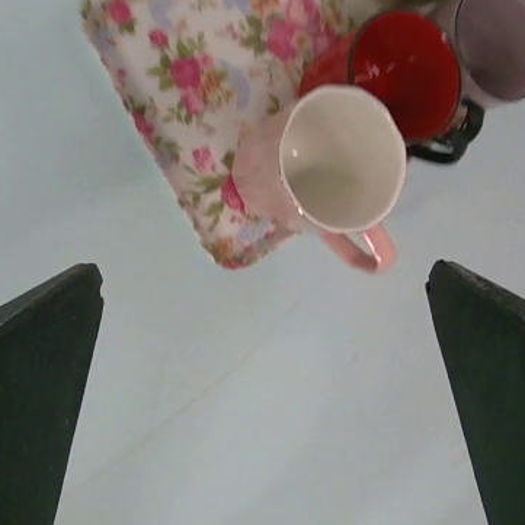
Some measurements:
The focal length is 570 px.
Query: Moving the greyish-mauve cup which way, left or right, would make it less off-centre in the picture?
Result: Left.
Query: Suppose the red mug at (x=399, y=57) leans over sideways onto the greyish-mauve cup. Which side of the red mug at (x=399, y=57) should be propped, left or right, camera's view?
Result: Right.
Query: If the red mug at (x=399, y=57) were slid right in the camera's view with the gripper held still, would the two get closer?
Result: No.
